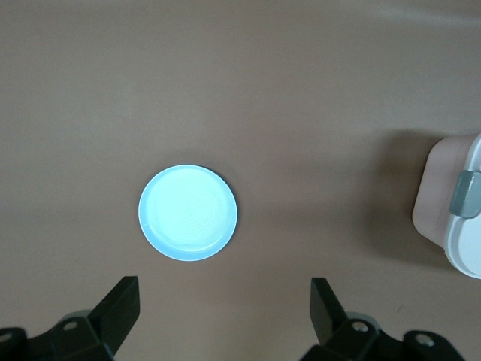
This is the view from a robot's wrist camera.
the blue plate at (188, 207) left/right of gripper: Left.
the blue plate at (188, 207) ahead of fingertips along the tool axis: 39.5 centimetres.
